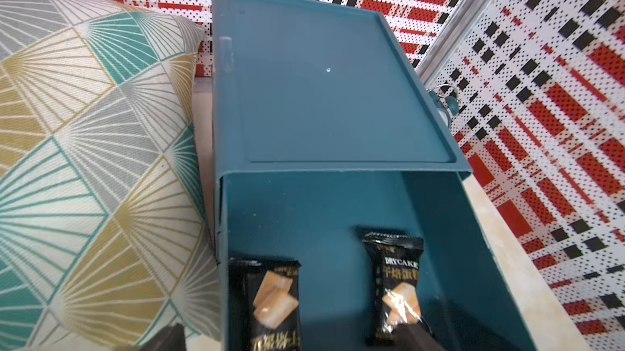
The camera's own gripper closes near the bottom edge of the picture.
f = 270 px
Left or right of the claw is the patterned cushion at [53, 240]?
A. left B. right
A
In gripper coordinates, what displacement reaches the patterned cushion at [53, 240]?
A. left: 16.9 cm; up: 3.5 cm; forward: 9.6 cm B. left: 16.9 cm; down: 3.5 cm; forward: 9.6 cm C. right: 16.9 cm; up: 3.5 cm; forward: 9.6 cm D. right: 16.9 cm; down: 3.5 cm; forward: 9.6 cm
B
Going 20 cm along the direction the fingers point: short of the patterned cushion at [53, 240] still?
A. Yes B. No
B
